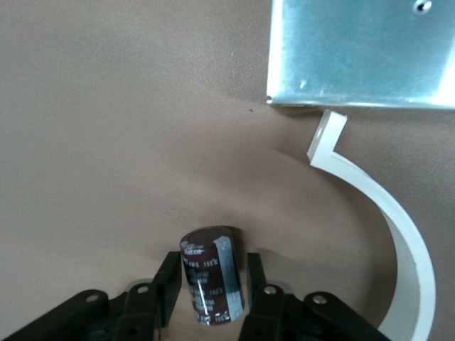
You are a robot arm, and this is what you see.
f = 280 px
Width across the electrolytic capacitor at (207, 249), please. A rough figure will do. Tell me briefly.
Answer: About 3 cm across.
How long would the electrolytic capacitor at (207, 249) be if I held it up to a ruler? A rough figure will do. Tell me briefly.
Answer: It measures roughly 5 cm.
